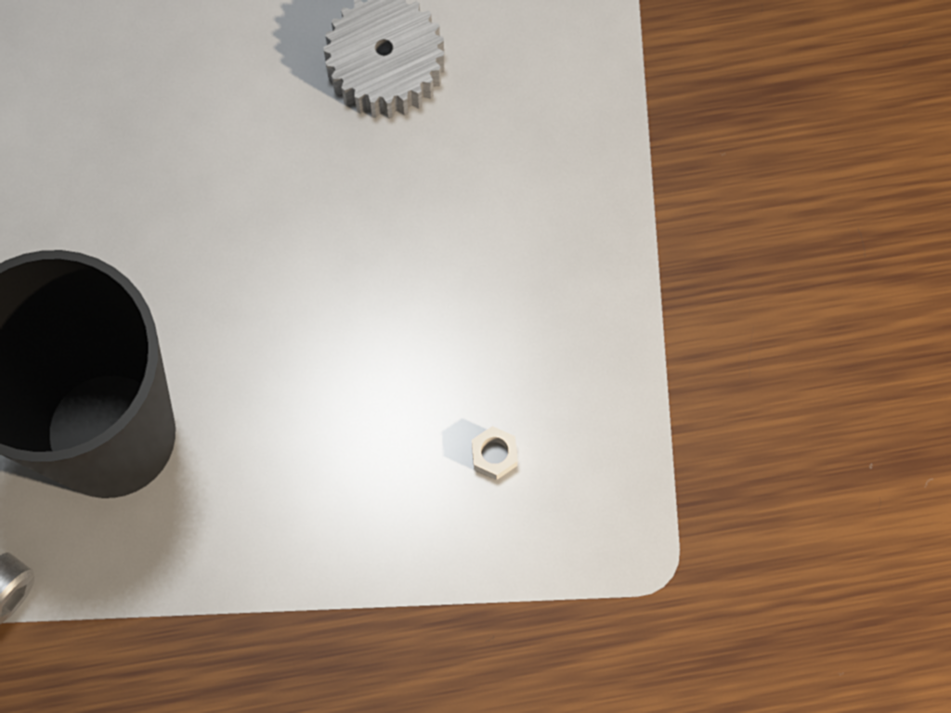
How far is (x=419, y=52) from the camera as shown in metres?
0.71

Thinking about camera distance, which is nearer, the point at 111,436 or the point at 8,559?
the point at 111,436

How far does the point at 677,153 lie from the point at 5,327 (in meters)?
0.27

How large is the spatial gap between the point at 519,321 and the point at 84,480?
0.17 m

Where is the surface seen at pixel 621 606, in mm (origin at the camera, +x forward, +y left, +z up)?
(662, -53, -90)

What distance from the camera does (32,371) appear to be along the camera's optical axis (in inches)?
25.42

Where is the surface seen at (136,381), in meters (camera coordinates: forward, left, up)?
(0.680, 0.126, -0.009)

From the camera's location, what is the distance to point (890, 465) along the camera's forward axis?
0.68 metres

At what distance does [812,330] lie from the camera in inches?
27.22

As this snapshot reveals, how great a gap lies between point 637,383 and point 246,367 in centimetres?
14.6

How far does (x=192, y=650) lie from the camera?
25.85 inches

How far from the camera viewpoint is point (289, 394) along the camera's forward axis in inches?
26.89

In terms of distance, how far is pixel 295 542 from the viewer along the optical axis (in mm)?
667

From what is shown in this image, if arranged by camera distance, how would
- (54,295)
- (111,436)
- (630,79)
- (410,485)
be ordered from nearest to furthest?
(111,436), (54,295), (410,485), (630,79)

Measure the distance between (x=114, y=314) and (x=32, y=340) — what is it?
0.03 meters

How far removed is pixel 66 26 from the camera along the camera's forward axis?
72.4cm

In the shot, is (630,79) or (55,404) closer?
(55,404)
